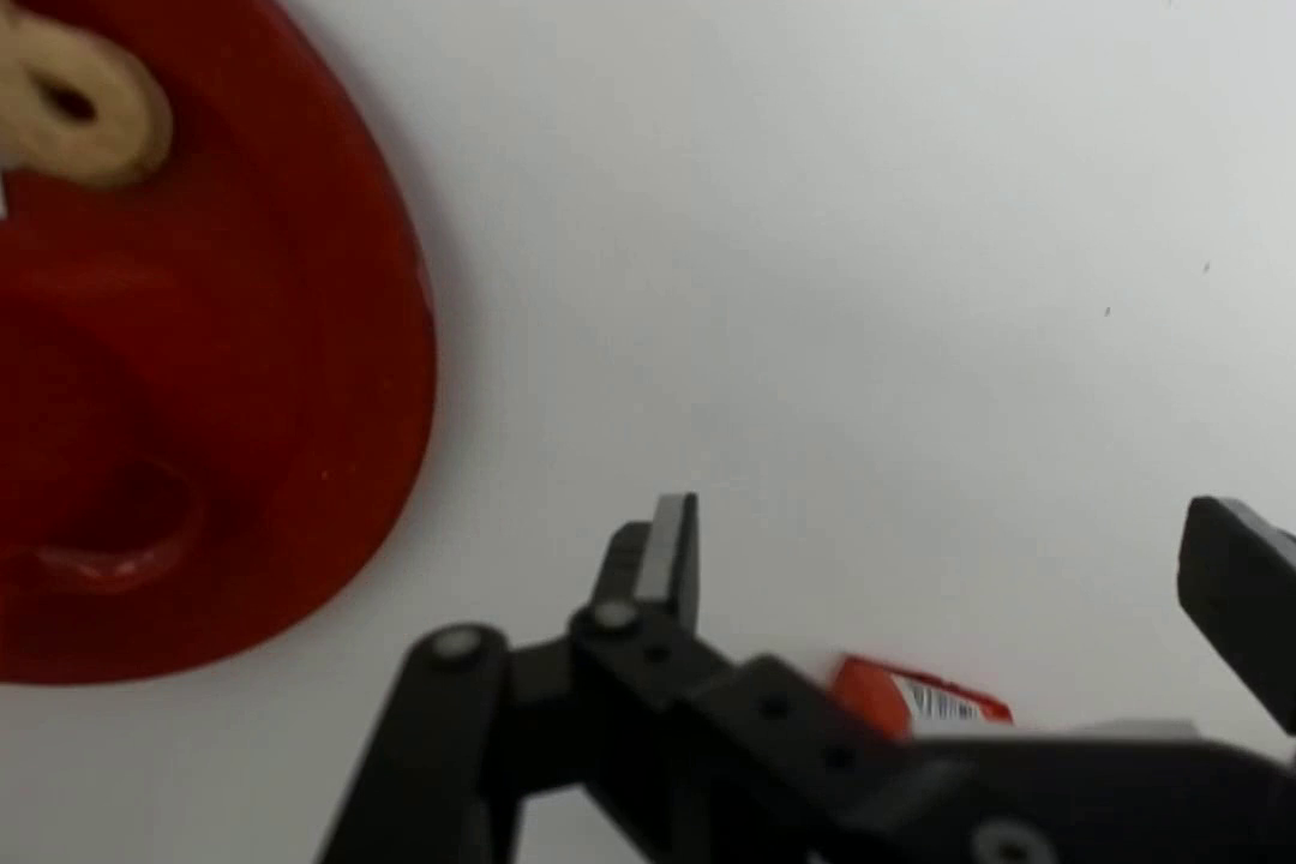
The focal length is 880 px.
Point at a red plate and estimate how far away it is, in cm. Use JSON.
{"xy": [232, 277], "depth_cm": 26.8}
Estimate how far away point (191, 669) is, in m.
0.31
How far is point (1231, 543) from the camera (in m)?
0.14
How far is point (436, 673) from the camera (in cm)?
10.3
